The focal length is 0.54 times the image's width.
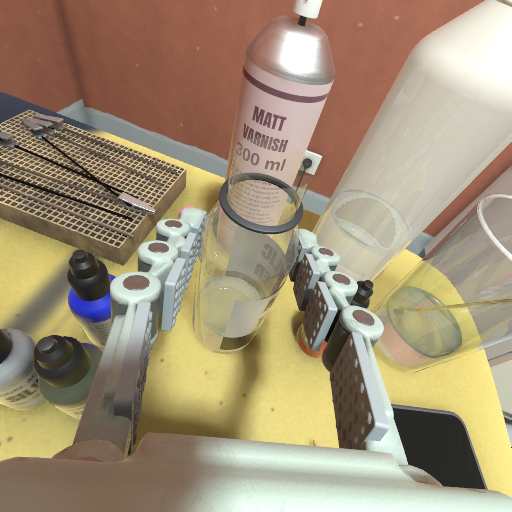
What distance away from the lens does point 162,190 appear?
0.889ft

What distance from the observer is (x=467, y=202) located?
39.54 inches

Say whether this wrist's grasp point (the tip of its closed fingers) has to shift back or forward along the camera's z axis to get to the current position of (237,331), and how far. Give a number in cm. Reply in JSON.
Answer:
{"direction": "forward", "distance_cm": 2.6}

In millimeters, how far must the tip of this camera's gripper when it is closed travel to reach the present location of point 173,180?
170

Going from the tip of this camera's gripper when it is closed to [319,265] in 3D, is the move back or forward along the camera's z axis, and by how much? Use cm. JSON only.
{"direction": "back", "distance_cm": 2.1}

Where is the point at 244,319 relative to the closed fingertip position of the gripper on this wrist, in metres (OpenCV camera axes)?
(-0.002, 0.038, 0.013)

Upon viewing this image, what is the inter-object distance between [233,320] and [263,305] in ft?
0.068

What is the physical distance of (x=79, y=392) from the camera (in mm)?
134

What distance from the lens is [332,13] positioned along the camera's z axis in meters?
0.755

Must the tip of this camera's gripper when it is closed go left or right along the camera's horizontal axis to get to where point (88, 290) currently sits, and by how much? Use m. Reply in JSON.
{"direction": "left", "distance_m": 0.083}

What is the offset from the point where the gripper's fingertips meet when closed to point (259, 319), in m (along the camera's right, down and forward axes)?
(0.007, 0.041, 0.023)

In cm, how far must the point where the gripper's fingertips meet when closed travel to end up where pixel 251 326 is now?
5.3

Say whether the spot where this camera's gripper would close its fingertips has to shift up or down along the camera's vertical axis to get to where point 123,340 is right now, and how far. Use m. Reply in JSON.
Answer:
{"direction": "down", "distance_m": 0.023}

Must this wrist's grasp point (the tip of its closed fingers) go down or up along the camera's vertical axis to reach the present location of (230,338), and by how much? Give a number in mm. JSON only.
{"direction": "down", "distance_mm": 55}

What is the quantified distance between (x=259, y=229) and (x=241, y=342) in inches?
4.22

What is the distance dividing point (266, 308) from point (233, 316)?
20 mm

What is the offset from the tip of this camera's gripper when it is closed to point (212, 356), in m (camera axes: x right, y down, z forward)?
(-0.028, 0.076, 0.060)

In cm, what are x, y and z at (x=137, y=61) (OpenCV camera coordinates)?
(-41.8, -68.6, 100.5)

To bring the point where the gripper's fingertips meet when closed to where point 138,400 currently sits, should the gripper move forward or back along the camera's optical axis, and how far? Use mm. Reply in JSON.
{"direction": "back", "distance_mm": 82}

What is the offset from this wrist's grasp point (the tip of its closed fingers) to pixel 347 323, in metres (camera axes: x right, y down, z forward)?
(0.035, 0.025, -0.053)
